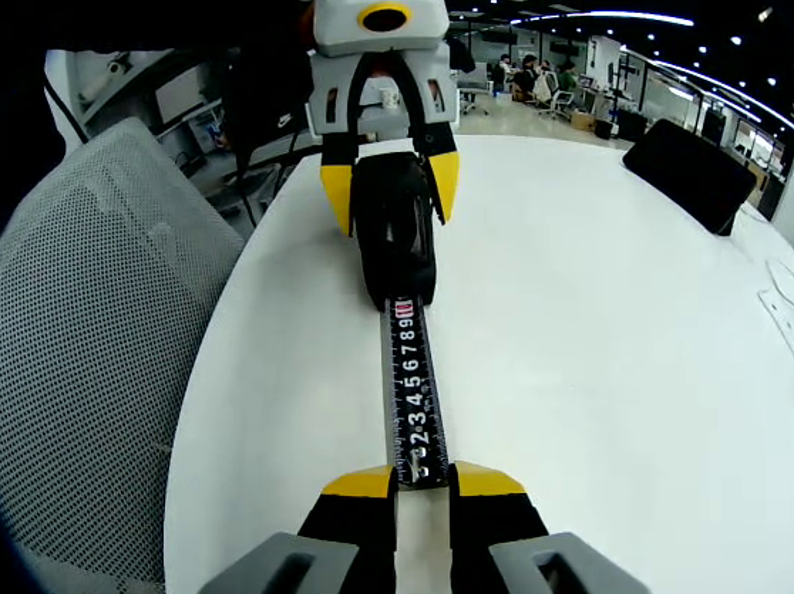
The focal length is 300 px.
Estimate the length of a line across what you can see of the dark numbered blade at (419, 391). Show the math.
Real span ≈ 2.2 cm
Endpoints: (390, 396), (435, 389)
Apparent span = sqrt((435 - 390)^2 + (396 - 389)^2) = 46 px
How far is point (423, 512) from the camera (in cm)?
11.6
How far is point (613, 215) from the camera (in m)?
0.270
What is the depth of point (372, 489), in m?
0.085
